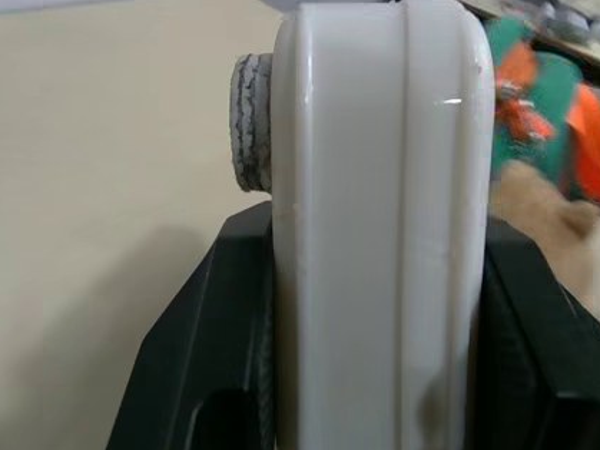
Operator: What's the camera depth reading for the spot at 438,16? Tell me briefly.
Robot: Close to 7.1 centimetres.
Operator: Please tell me the depth of the spot at 325,98 as seen from the camera. Tell me briefly.
Robot: Close to 6.9 centimetres.
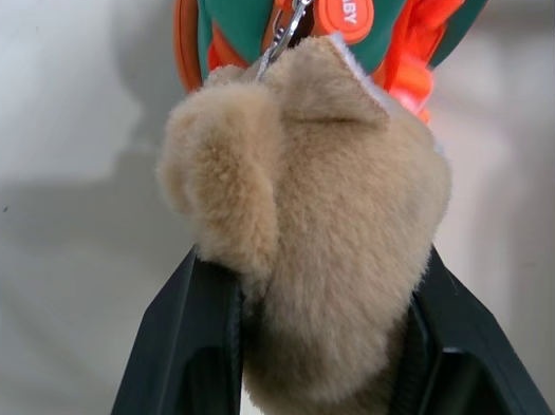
Operator: What's the camera depth reading for the tan plush hamster at 304,259? Tell me briefly.
Robot: Close to 6.4 centimetres.
Operator: Please tell me the depth of the spot at 375,361 as seen from the camera. Tell me briefly.
Robot: Close to 6.5 centimetres.
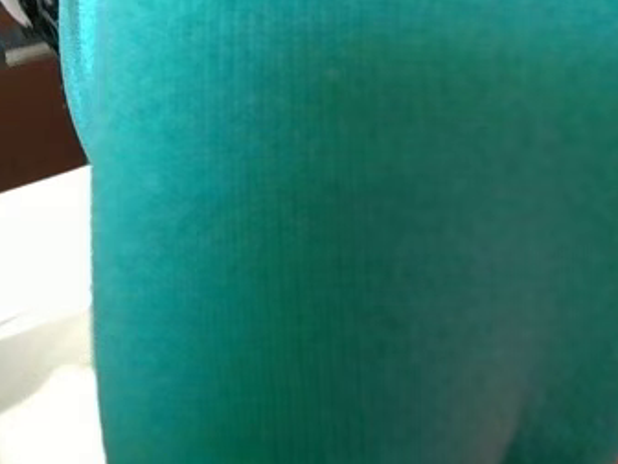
Operator: What's the camera depth reading for the teal strap at 293,236? Tell me briefly.
Robot: Close to 5.2 centimetres.
Operator: Please tell me the depth of the spot at 464,450 as seen from the camera. Tell me briefly.
Robot: Close to 5.8 centimetres.
